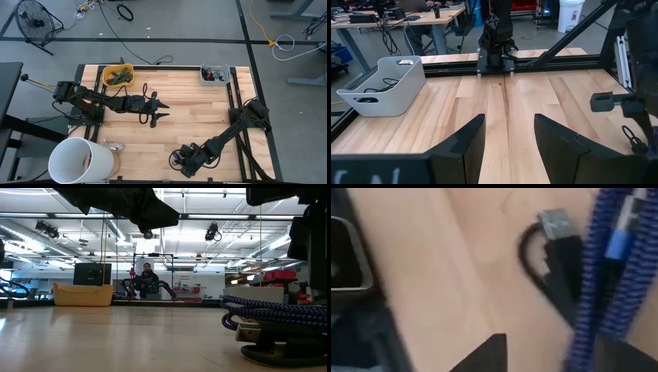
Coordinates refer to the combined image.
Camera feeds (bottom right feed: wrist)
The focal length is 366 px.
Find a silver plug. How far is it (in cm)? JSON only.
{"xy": [553, 224], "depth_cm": 14.5}
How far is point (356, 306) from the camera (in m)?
0.191
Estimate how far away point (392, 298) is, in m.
0.189
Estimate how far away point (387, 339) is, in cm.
18.8
